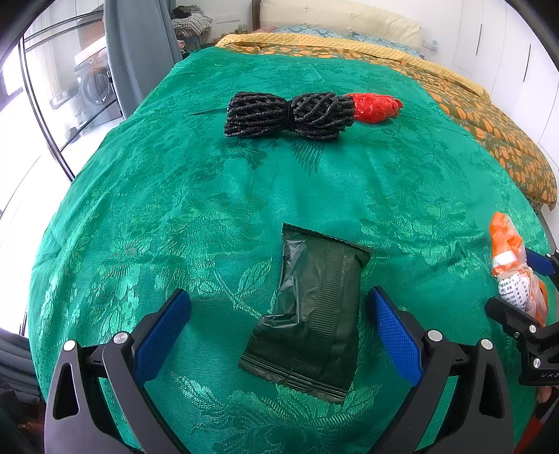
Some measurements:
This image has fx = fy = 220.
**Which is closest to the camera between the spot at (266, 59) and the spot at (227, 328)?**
Of the spot at (266, 59) and the spot at (227, 328), the camera is closer to the spot at (227, 328).

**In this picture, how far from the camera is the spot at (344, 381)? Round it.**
The spot at (344, 381) lies at roughly 8 centimetres from the camera.

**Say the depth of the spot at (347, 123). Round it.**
The range from the camera to the spot at (347, 123) is 18 centimetres.

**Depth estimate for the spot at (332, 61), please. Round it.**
The distance between the lens and the spot at (332, 61) is 47 centimetres.

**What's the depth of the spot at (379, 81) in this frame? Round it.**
From the look of it, the spot at (379, 81) is 38 centimetres from the camera.

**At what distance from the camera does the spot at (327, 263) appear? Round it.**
In this image, the depth of the spot at (327, 263) is roughly 10 centimetres.

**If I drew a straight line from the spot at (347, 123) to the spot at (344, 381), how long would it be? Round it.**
The direct distance between the spot at (347, 123) and the spot at (344, 381) works out to 20 centimetres.

